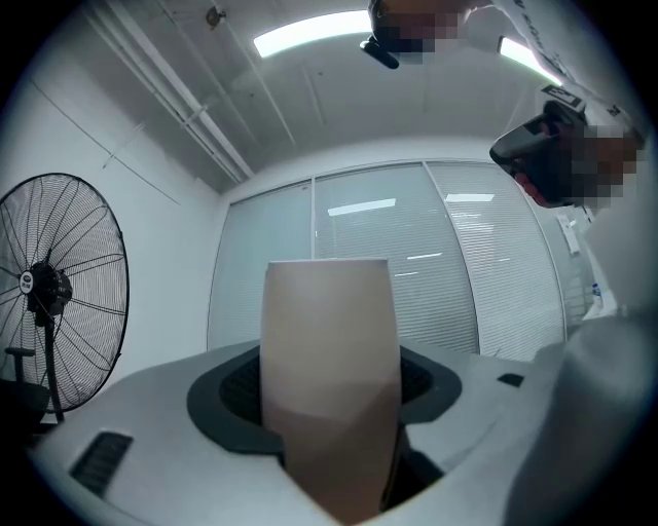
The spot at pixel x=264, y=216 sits 1.534 meters from the camera.
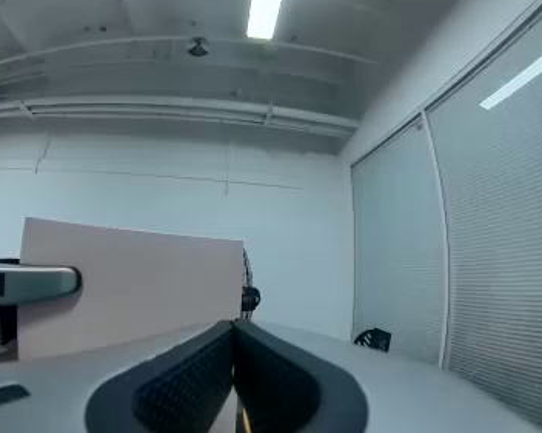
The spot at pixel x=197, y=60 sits 2.212 meters from the camera.
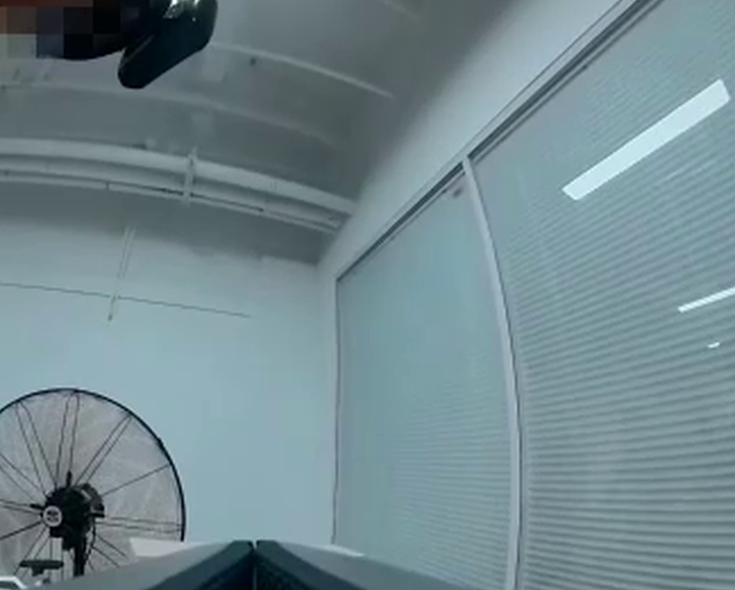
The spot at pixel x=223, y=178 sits 1.905 meters from the camera.
